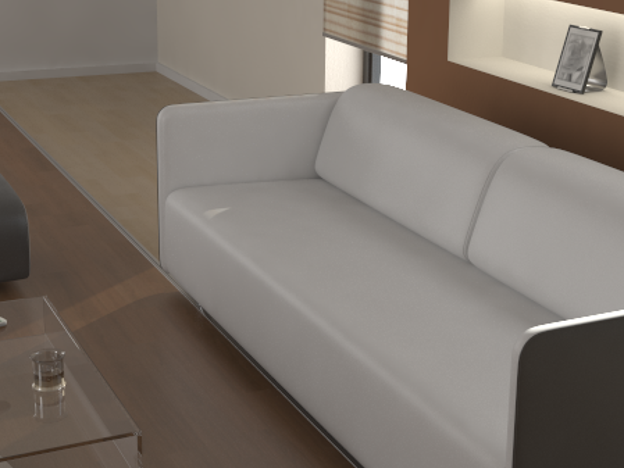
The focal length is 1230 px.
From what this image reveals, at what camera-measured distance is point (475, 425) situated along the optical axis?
256 centimetres

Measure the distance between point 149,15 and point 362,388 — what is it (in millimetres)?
5832

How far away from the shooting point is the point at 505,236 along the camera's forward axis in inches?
133

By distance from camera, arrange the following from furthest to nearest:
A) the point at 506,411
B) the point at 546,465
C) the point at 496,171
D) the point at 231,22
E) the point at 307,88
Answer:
the point at 231,22
the point at 307,88
the point at 496,171
the point at 506,411
the point at 546,465

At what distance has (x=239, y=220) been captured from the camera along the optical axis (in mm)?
3893

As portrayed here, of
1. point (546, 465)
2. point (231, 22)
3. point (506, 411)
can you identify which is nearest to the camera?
point (546, 465)

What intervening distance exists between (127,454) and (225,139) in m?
1.70

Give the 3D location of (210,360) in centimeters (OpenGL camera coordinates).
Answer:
(-31, -38, -381)

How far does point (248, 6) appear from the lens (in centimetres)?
683

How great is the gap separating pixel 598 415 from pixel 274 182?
7.03ft

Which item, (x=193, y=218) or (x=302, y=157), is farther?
(x=302, y=157)

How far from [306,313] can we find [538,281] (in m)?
0.61

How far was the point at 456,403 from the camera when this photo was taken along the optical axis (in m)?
2.65

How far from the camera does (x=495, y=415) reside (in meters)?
2.59

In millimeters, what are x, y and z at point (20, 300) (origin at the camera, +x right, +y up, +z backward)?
(-801, -181, -3449)

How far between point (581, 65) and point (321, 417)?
1657 mm

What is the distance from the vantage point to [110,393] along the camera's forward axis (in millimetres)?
2886

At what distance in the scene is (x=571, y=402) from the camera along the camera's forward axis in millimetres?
2377

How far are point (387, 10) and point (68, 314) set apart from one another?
203 cm

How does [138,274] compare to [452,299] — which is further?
[138,274]

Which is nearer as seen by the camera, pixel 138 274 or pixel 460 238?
pixel 460 238

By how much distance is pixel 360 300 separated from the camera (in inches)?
127

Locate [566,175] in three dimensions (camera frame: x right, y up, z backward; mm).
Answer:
(678, 155, -3254)
